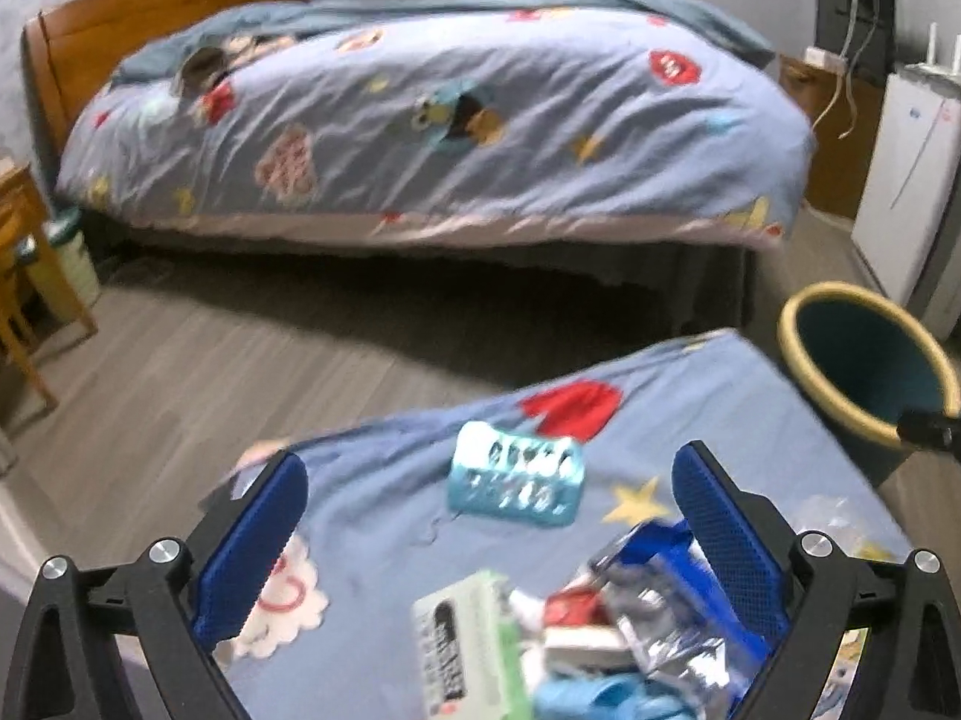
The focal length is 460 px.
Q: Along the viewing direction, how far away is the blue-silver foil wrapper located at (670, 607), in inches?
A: 7.8
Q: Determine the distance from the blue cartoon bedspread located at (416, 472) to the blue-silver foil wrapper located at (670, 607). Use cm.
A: 21.2
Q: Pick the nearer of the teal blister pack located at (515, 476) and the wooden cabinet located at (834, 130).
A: teal blister pack
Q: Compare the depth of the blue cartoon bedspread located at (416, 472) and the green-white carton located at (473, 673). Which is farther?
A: blue cartoon bedspread
